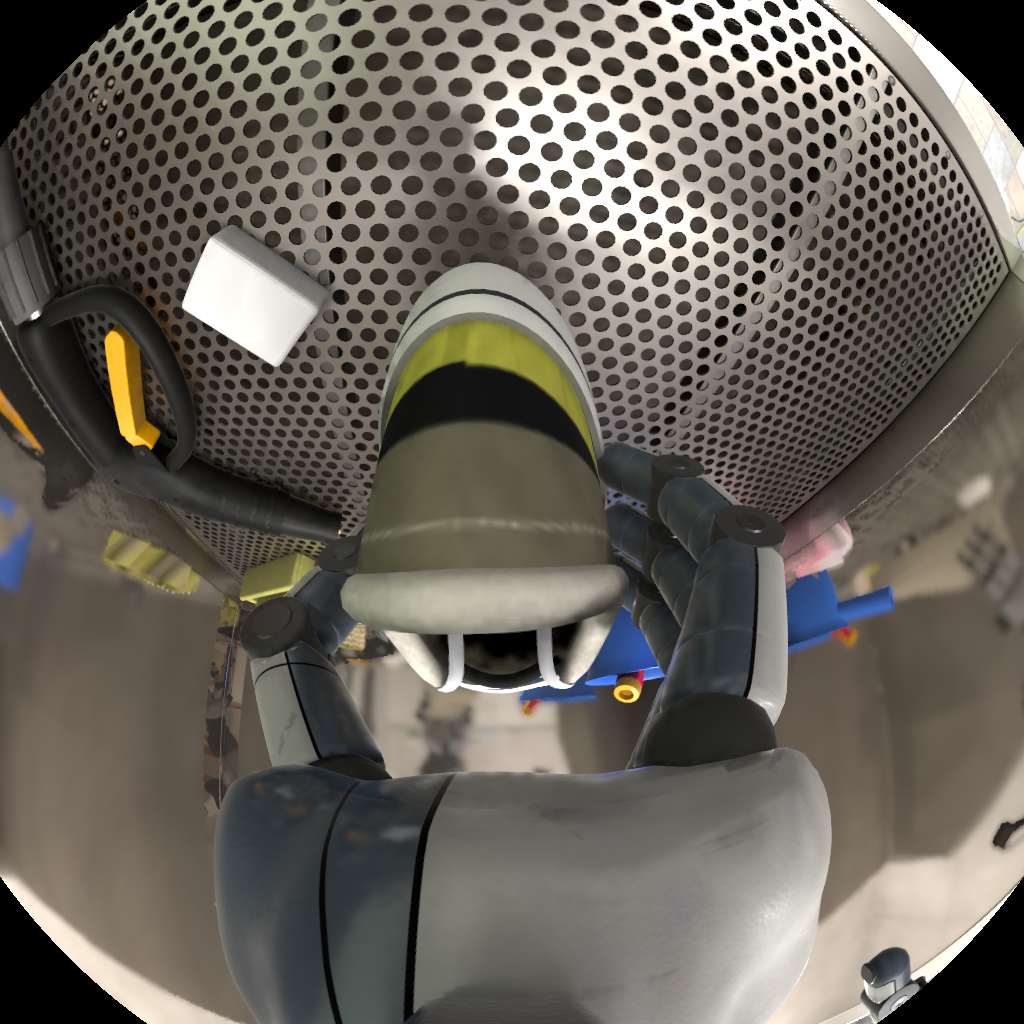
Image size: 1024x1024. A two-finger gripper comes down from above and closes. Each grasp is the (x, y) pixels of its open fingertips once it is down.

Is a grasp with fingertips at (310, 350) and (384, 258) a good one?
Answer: No

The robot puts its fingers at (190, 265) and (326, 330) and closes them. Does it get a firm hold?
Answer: Yes

